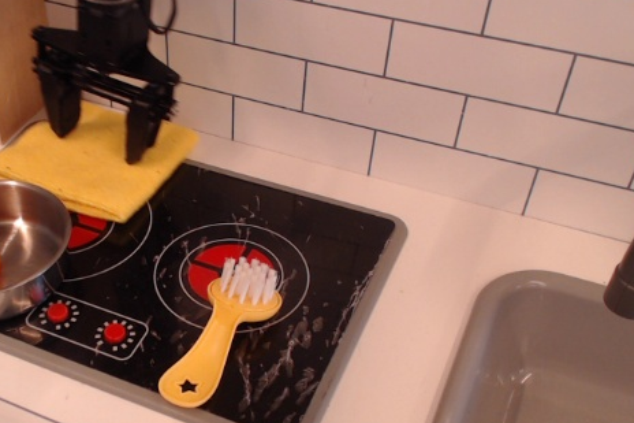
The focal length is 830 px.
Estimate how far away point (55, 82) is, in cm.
52.7
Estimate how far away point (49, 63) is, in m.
0.52
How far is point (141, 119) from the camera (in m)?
0.52
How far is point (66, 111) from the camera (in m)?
0.55
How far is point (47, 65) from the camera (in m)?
0.52
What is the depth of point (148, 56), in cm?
51.6
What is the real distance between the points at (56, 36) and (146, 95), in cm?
6.9
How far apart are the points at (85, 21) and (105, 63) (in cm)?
2.7
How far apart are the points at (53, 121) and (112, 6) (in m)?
0.11
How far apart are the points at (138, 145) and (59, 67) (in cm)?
7.0
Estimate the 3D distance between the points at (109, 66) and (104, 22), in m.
0.03
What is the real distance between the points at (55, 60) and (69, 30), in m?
0.02
